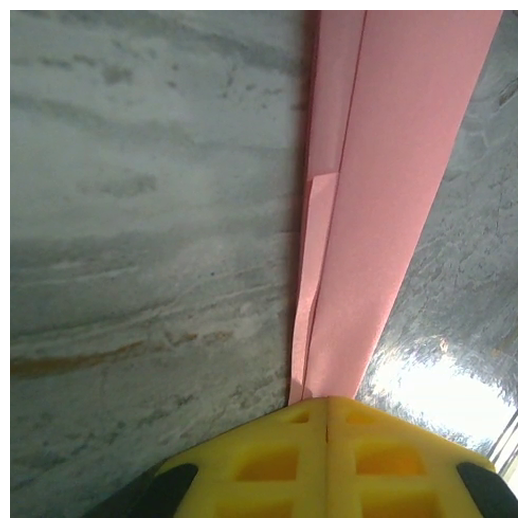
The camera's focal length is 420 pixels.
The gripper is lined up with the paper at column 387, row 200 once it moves 0.5 inches to the right and 1.8 inches up.
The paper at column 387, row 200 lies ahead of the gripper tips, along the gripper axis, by 0.6 inches.
